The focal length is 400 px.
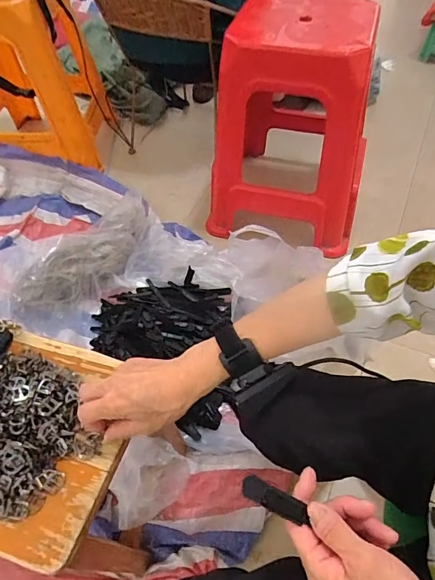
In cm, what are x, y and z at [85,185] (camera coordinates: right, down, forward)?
(-42.5, -33.3, 132.8)

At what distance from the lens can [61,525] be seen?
387 mm

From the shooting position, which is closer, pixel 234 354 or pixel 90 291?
pixel 234 354

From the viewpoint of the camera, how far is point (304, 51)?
0.825 m

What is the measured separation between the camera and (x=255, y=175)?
4.816 feet

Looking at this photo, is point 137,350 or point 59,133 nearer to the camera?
point 137,350

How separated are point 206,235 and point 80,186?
458 millimetres

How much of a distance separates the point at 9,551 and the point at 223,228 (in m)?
0.945

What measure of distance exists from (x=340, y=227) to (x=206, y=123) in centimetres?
83.1

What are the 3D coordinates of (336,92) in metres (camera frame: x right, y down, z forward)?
(0.248, -0.407, 0.841)

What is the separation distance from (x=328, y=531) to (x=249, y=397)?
0.145m

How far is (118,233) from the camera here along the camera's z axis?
1057mm

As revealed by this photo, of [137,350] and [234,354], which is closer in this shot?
[234,354]

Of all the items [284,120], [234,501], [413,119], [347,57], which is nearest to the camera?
[234,501]

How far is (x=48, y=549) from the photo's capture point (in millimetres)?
375

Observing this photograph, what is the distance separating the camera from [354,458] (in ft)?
1.341

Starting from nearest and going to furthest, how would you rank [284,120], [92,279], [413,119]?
[92,279] < [284,120] < [413,119]

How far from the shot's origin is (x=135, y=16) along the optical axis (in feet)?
3.358

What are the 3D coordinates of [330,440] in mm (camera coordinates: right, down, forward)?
(118, 158, 402)

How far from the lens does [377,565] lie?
0.254 meters

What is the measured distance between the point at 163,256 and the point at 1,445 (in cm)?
62.3

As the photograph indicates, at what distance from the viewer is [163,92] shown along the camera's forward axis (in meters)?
1.602

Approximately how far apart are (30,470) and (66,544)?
0.274 ft
